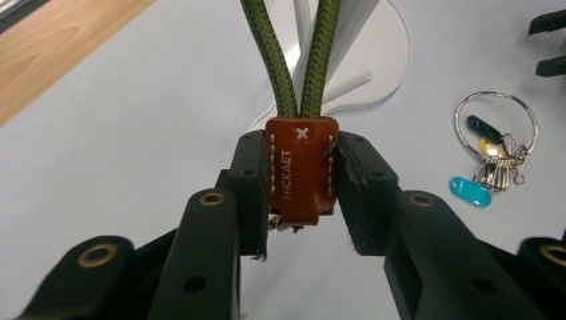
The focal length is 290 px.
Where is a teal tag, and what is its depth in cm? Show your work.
Position in the image: (466, 190)
Opposite edges: (450, 181), (490, 201)
Span in pixels = √((490 − 450)² + (201 − 181)²) = 45 px
Real span ≈ 4.9 cm
Distance from the camera = focal length × real span ÷ span in pixels = 290 × 4.9 ÷ 45 = 31.6 cm
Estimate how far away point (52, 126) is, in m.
0.255
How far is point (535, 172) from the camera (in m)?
0.335
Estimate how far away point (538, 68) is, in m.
0.337
